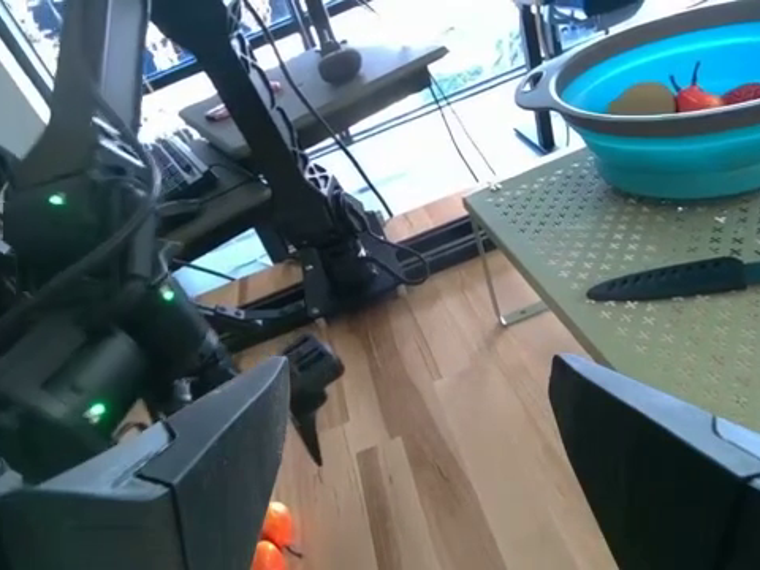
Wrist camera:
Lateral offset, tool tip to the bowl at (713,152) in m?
0.184 m to the right

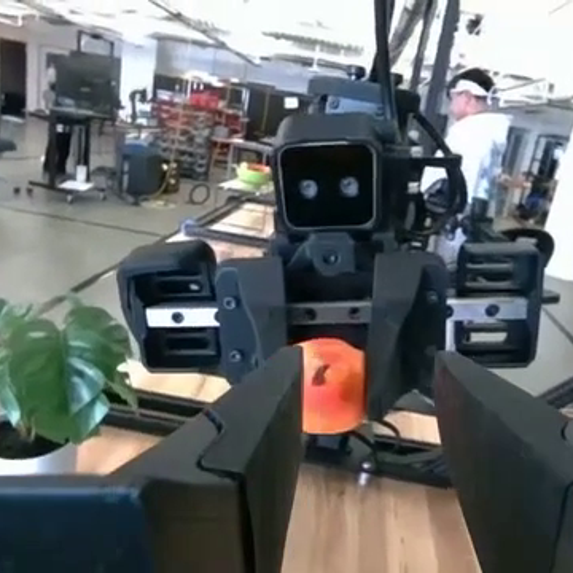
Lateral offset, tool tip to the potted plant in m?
0.262 m to the left

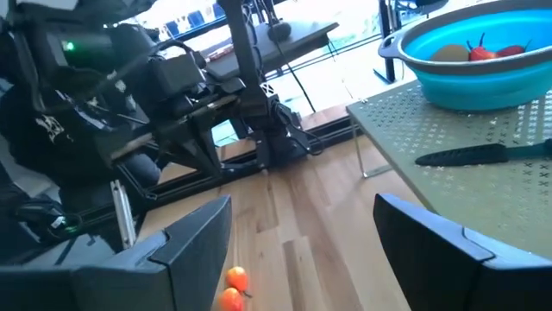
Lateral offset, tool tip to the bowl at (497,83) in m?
0.210 m to the right

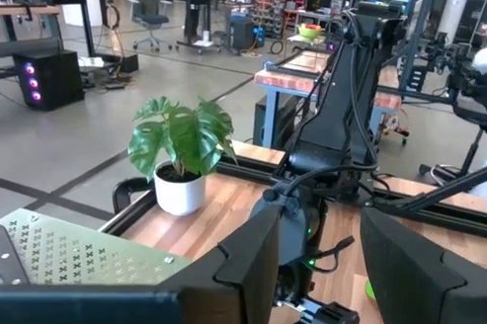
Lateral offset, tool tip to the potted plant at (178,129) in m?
0.188 m to the left

